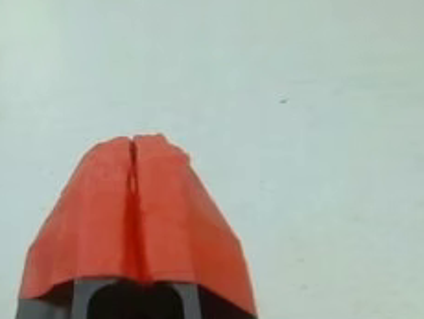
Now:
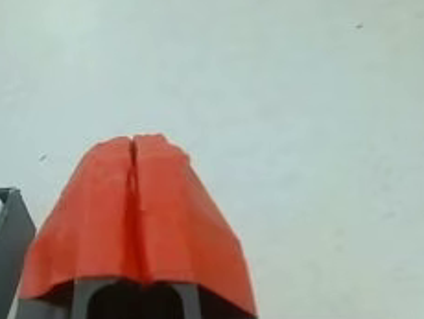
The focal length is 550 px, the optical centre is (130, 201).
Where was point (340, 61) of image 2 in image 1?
[264, 136]
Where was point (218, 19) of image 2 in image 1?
[156, 90]
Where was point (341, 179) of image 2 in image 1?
[261, 253]
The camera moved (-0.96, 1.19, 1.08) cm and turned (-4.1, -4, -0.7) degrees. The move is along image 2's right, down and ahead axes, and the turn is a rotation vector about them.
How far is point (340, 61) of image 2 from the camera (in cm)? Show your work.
Match in image 1: (264, 136)
Lens distortion: small
With the camera's turn undone = (264, 136) rotated by (4.1, 4, 0.7) degrees = (308, 96)
Shift in y = 96 - 61 = 35 px
Pixels from centre = 96 - 201 = -105 px
Depth = (focal length * move down - pixels from centre * move ahead) / shift = (550 * 1.19 - (-105) * 1.08) / 35 = (654.5 - (-113.4)) / 35 = 767.9 / 35 = 21.9 cm
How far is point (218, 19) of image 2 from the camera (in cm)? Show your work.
Match in image 1: (156, 90)
Lens distortion: small
With the camera's turn undone = (156, 90) rotated by (4.1, 4, 0.7) degrees = (197, 48)
Shift in y = 48 - 19 = 29 px
Pixels from centre = 48 - 201 = -153 px
Depth = (focal length * move down - pixels from centre * move ahead) / shift = (550 * 1.19 - (-153) * 1.08) / 29 = (654.5 - (-165.24)) / 29 = 819.74 / 29 = 28.3 cm
